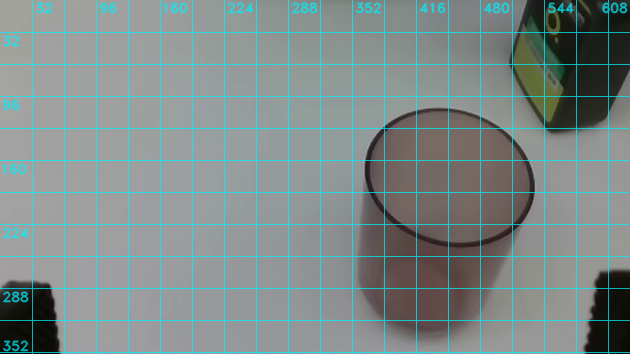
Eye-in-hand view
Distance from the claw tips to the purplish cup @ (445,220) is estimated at 283 millimeters.
